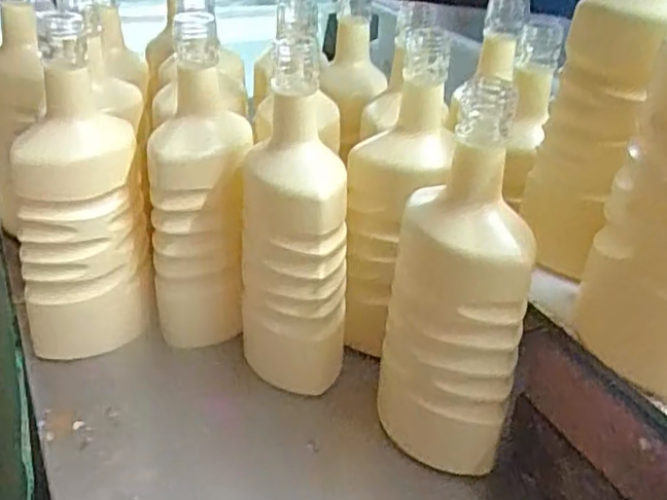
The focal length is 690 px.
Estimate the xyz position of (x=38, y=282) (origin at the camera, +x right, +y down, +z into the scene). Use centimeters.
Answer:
(-22.0, 2.4, 51.8)

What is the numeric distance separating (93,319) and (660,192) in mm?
415

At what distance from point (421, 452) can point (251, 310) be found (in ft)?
0.550

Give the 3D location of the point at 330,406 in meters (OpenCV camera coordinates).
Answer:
(-0.002, 0.121, 0.534)

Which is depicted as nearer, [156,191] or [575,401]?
[575,401]

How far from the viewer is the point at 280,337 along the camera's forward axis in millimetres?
525

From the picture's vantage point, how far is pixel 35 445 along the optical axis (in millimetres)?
489

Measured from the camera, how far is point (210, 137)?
19.79 inches

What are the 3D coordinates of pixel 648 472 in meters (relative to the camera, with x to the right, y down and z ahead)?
(0.168, 0.119, 0.369)

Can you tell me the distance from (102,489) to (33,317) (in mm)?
155

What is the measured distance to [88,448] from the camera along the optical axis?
1.588 ft

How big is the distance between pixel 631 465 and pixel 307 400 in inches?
9.71

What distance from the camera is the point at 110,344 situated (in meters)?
0.567

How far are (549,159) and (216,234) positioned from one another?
9.81 inches

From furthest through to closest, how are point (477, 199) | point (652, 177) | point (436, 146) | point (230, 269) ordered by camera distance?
point (230, 269), point (436, 146), point (477, 199), point (652, 177)

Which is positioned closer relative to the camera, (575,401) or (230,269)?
(575,401)

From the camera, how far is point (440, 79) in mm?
489

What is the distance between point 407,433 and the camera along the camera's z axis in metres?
0.484

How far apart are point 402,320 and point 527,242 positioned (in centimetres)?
10.5

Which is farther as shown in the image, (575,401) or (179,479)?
(179,479)

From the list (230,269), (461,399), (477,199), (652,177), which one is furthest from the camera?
(230,269)

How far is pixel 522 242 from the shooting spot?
0.395m

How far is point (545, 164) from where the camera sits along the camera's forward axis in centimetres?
46.3
